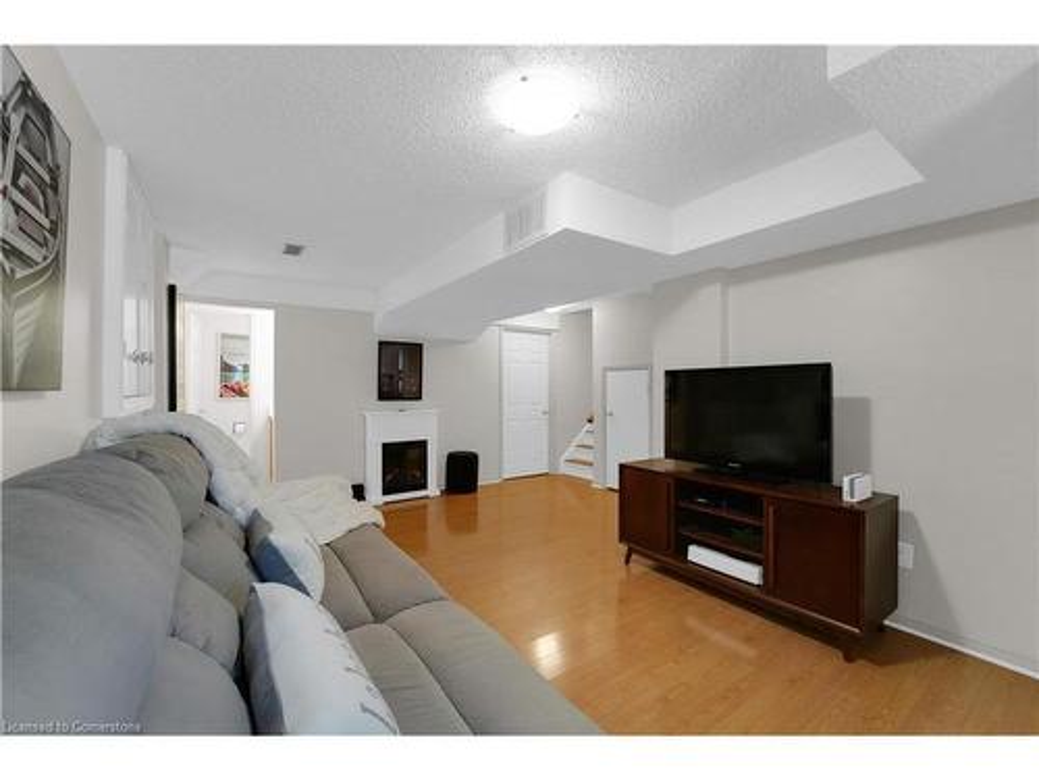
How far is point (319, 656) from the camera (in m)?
0.751
